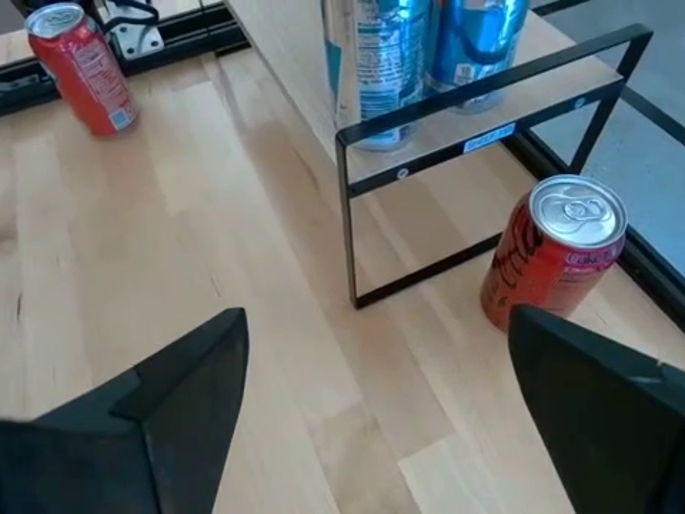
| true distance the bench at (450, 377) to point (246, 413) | 6 inches. |
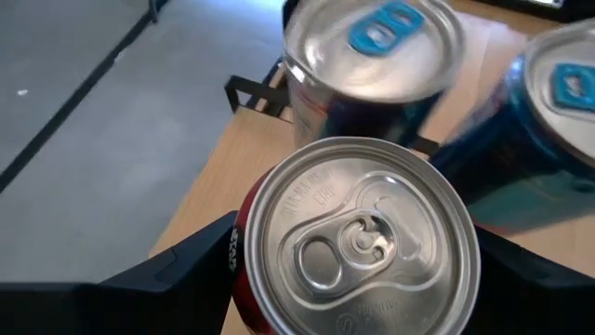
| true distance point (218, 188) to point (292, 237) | 6 inches. |
